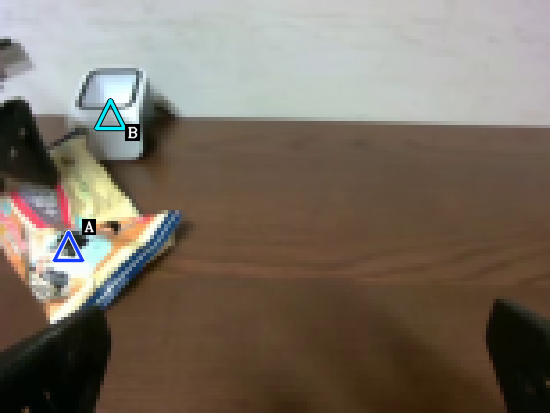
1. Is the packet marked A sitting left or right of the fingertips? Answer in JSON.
{"estimate": "left"}
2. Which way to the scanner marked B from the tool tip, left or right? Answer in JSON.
{"estimate": "left"}
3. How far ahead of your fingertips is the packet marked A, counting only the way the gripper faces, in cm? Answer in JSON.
{"estimate_cm": 16.9}
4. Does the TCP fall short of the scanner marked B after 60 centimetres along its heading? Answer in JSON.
{"estimate": false}
